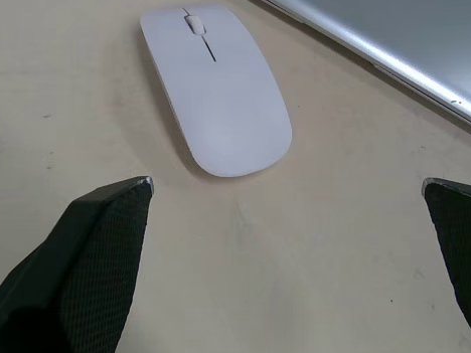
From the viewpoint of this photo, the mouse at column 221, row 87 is 19.2 cm away.
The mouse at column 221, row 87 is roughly 5.3 cm across.
